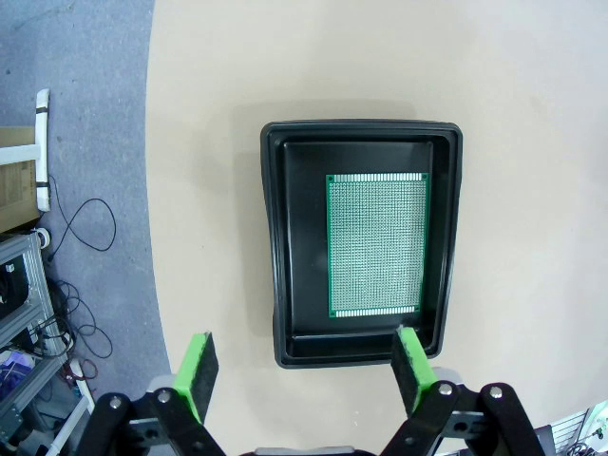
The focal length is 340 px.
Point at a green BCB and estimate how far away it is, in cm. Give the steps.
Location: (375, 243)
Opposite edges: (328, 245), (425, 245)
Size in the image = 425 - 328 = 97 px
Real size ~ 7.9 cm
Distance = focal length * real size / size in the image = 340 * 7.9 / 97 = 27.7 cm
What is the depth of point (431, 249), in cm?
25.7
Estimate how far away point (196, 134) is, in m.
0.240
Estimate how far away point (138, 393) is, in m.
1.359
